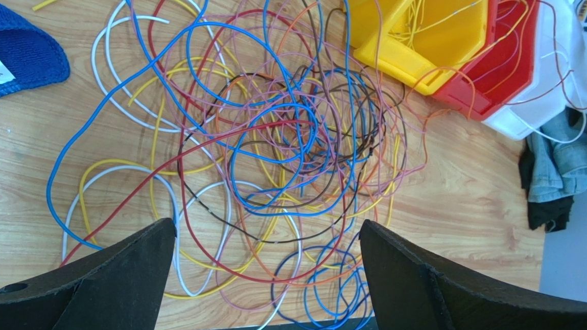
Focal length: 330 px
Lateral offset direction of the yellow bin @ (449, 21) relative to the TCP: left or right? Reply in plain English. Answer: The lateral correction needed for the yellow bin @ (449, 21) is to the right.
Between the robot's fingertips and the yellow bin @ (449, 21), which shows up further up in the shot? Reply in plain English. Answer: In the shot, the yellow bin @ (449, 21) appears further up.
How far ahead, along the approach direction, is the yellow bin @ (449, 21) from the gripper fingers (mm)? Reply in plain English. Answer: Measured along the approach axis, the fingertips are short of the yellow bin @ (449, 21) by 267 mm.
